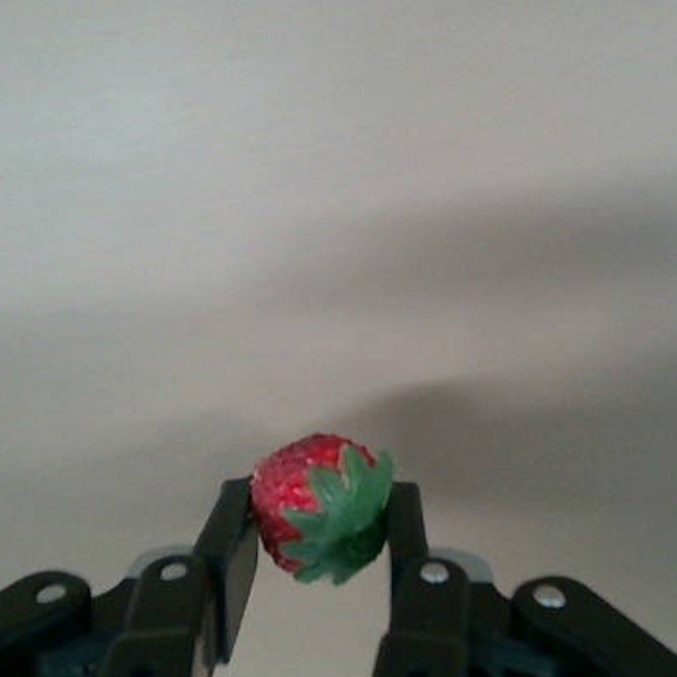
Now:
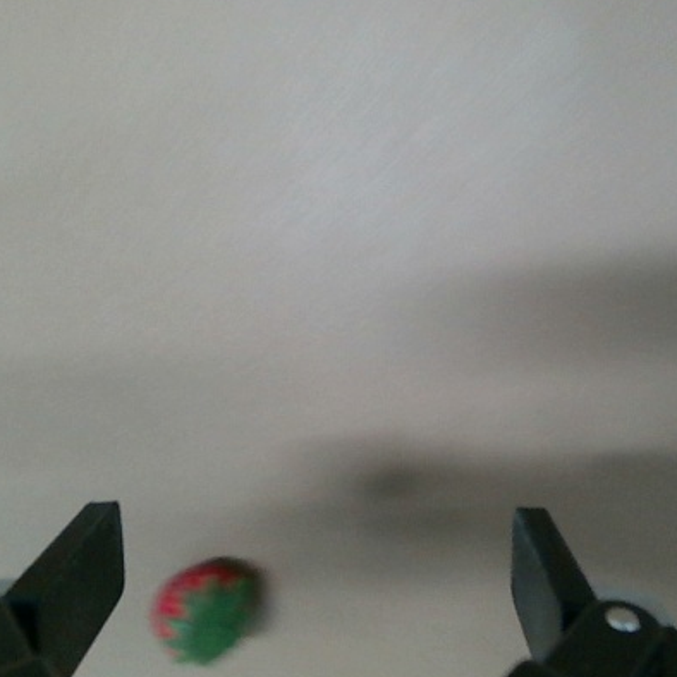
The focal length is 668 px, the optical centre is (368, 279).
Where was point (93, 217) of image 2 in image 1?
out of view
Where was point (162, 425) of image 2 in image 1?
out of view
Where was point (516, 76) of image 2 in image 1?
out of view
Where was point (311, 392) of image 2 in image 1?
out of view
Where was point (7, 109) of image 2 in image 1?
out of view
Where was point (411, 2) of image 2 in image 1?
out of view
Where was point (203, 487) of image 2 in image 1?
out of view
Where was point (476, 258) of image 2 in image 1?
out of view
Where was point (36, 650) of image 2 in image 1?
on the gripper
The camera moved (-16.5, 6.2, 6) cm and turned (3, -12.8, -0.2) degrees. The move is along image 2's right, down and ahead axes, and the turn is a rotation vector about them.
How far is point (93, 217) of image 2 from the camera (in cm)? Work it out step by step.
Same point in image 1: out of view, so can't triangulate
Depth ≈ 24.6 cm
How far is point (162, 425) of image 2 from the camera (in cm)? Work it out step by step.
Same point in image 1: out of view, so can't triangulate
Depth ≈ 24.8 cm
